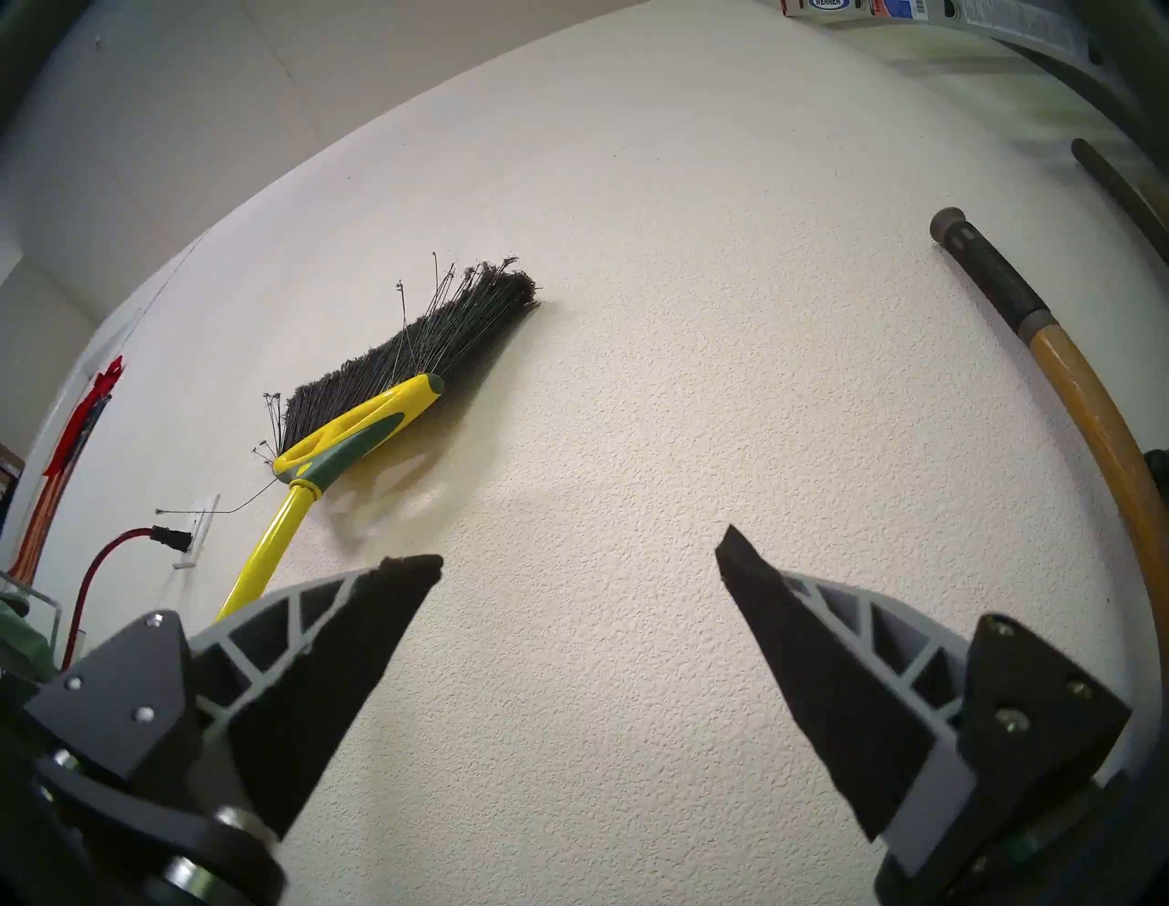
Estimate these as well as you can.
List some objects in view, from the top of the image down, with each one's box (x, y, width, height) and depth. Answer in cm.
yellow broom: [217, 258, 320, 361]; 48.2 cm
white wall outlet: [173, 494, 47, 75]; 58.6 cm
red power cord: [61, 526, 130, 145]; 55.6 cm

